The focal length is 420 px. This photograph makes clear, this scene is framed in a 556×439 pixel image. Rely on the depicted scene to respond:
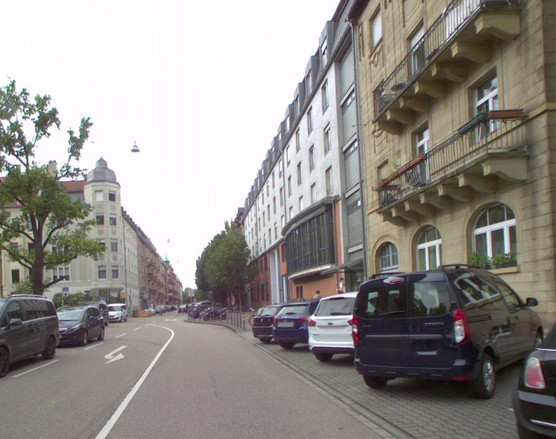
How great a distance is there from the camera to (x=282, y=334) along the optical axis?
11896 millimetres

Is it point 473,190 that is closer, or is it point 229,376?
point 229,376

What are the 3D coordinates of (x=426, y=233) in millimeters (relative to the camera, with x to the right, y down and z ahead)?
(5321, 670, 17287)

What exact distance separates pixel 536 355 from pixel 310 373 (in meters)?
4.95

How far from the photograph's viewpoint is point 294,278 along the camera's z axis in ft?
125

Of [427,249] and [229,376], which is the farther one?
[427,249]

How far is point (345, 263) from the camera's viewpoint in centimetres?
2462

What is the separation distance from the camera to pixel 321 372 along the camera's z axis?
27.2 ft

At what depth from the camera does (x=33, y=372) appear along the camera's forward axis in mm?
8189

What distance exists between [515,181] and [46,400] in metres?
12.4

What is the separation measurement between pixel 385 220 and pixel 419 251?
5.79 ft

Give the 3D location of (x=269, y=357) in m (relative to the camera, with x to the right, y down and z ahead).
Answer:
(-0.24, 3.65, 10.97)

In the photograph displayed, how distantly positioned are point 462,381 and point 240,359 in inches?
230

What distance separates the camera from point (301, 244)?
3216cm

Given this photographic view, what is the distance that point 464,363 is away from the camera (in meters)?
5.69

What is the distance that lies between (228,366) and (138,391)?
3.28 metres

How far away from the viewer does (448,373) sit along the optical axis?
18.8ft

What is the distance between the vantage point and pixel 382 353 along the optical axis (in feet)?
20.7

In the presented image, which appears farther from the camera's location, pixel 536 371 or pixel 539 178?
pixel 539 178

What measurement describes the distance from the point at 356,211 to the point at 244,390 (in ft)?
64.4

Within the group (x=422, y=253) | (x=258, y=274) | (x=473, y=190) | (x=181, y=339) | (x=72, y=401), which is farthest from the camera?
(x=258, y=274)

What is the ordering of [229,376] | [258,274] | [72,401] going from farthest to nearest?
[258,274]
[229,376]
[72,401]

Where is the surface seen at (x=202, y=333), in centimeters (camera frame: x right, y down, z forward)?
(-387, 571, 2042)
